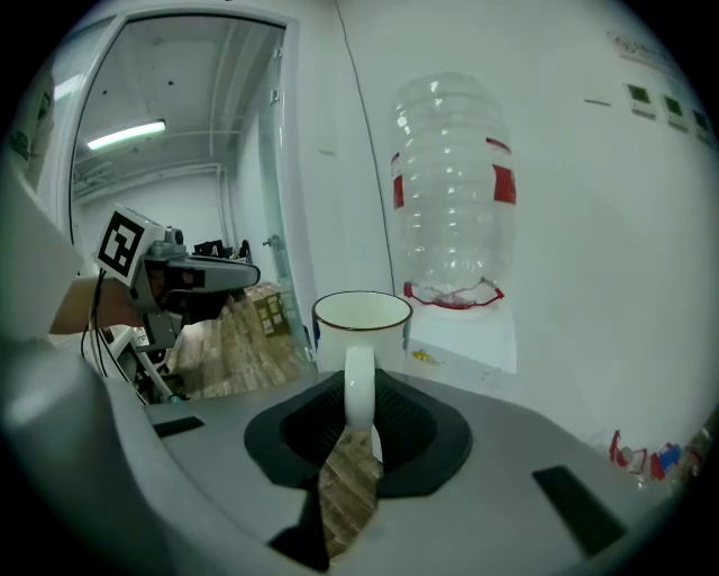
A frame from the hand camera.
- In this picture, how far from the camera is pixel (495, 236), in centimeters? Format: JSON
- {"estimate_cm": 22.3}
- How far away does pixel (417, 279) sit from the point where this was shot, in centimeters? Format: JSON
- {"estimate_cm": 33.9}
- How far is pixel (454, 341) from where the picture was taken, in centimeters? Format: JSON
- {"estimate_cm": 26.2}
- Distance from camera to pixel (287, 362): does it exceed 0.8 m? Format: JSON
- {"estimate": true}
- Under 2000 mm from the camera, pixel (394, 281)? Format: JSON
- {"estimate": true}
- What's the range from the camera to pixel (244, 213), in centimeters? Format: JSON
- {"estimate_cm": 270.3}
